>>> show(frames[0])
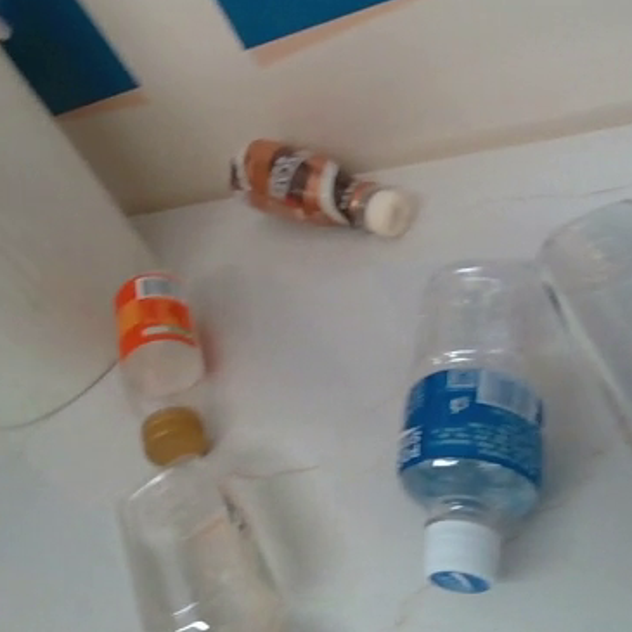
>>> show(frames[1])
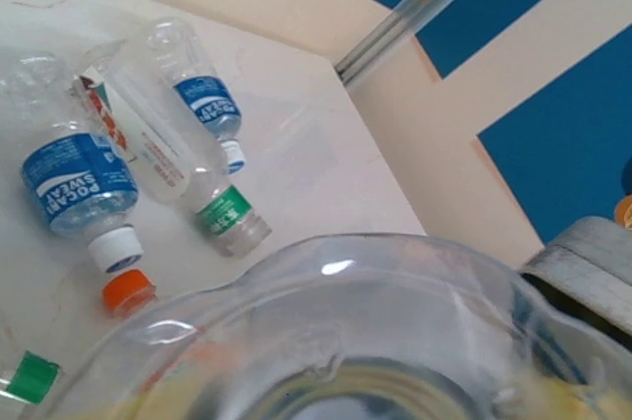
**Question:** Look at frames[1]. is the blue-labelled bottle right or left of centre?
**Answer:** Left.

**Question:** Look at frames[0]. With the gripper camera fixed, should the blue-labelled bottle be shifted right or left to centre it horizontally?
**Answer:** Left.

